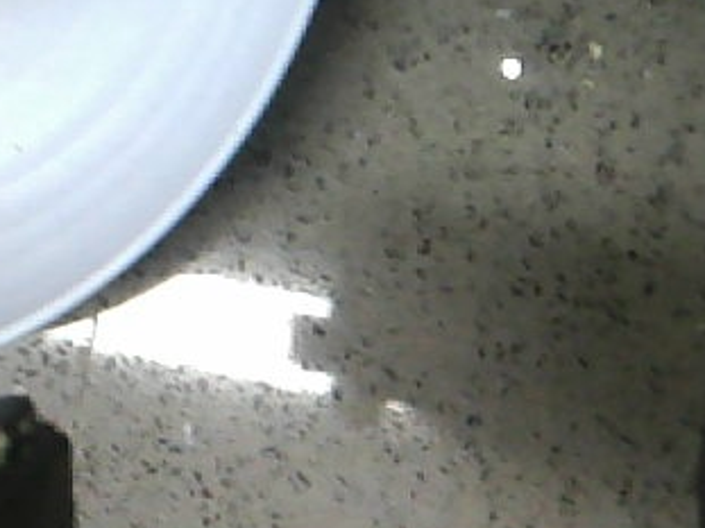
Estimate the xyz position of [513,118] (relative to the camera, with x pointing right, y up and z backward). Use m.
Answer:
(0.032, 0.029, -0.222)

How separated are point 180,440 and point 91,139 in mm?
65

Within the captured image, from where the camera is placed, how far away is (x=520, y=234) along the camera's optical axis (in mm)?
223

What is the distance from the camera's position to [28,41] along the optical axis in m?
0.23

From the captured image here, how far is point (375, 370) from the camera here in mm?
230

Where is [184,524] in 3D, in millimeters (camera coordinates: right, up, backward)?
(-35, -54, -238)

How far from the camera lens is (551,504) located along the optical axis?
0.742ft

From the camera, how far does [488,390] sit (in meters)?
0.23

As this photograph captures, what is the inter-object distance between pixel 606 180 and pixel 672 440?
52 millimetres

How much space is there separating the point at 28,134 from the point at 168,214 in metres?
0.05

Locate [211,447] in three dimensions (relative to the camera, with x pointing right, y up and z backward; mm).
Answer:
(-29, -38, -236)

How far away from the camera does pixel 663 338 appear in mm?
221

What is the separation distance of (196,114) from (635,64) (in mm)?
87

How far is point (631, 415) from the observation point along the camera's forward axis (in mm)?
223

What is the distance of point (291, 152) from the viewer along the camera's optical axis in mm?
230

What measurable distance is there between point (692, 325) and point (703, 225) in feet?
0.06

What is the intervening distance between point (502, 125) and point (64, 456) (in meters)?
0.13

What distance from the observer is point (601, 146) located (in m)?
0.22
